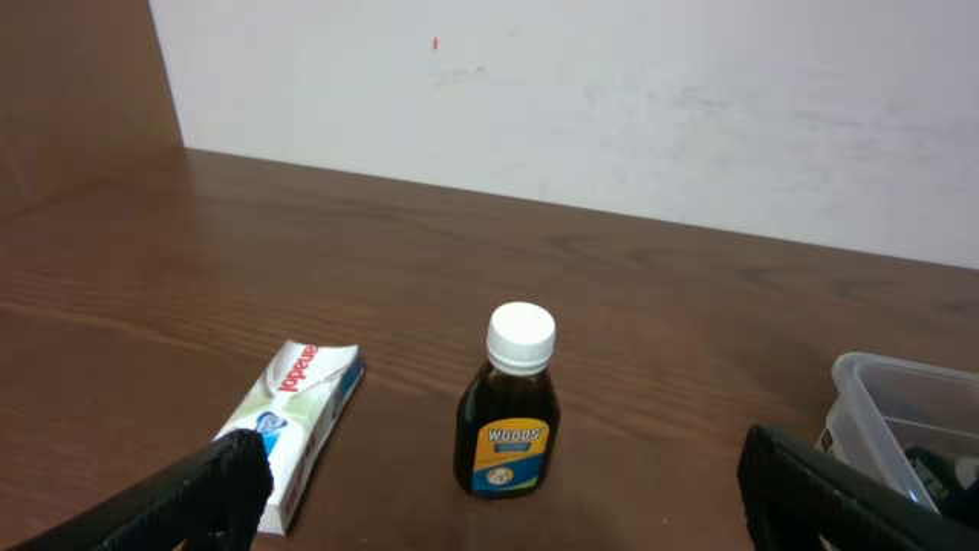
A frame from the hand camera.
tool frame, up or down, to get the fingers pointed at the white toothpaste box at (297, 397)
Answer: down
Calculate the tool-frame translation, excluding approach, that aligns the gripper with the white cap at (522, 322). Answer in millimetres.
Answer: 13 mm to the right, 43 mm down
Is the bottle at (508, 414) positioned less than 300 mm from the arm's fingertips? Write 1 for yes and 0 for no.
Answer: 1
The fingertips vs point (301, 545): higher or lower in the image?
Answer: higher
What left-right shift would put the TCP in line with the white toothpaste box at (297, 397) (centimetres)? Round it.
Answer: 11 cm to the left
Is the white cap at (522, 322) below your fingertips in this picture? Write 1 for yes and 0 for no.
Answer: 0
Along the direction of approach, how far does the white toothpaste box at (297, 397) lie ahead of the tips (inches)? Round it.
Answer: 6 in
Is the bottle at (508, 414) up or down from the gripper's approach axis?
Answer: down
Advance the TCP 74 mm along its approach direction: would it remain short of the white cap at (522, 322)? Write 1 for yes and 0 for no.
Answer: 1
